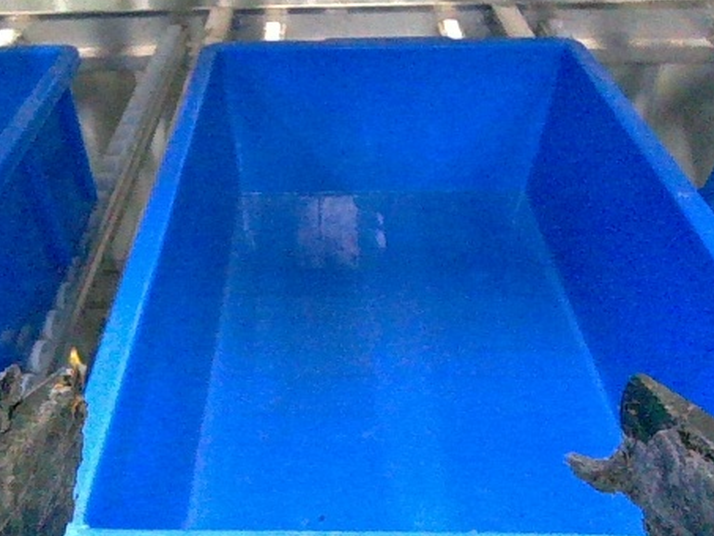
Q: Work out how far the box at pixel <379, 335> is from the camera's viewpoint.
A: 564 mm or so.
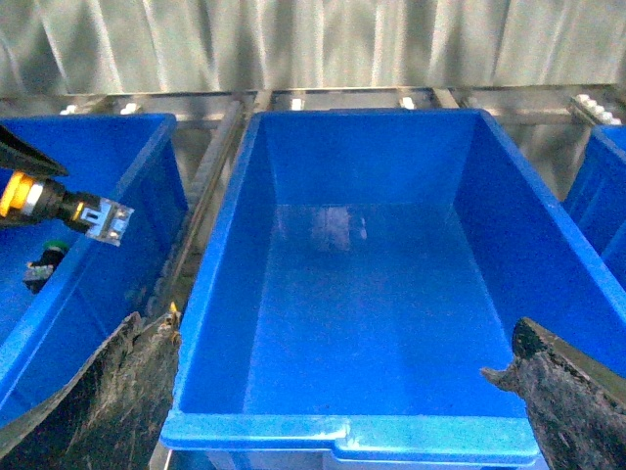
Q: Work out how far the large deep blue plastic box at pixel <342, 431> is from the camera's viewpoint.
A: 225 mm or so.
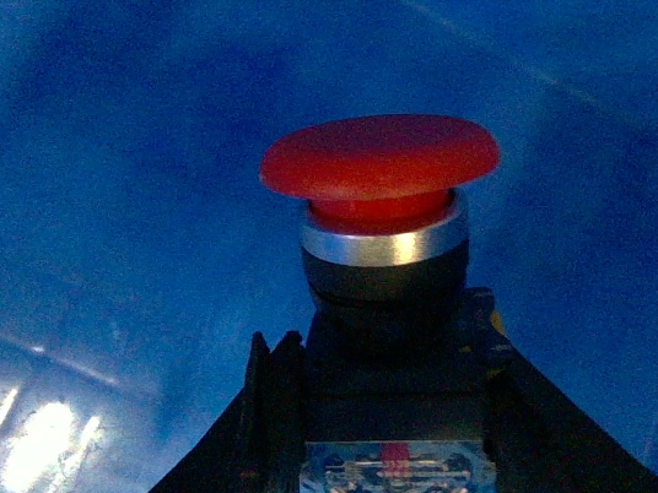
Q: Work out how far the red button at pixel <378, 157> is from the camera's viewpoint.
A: 70 mm or so.
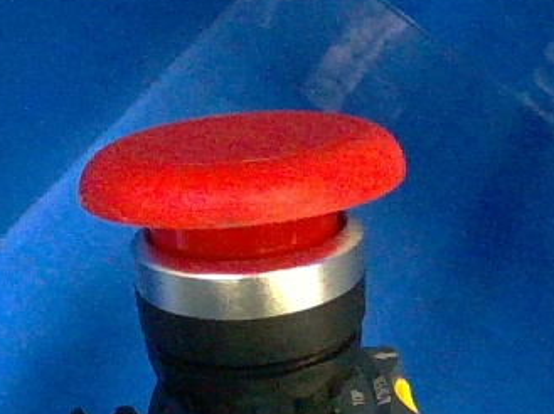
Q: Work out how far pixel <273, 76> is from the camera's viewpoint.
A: 392 mm or so.
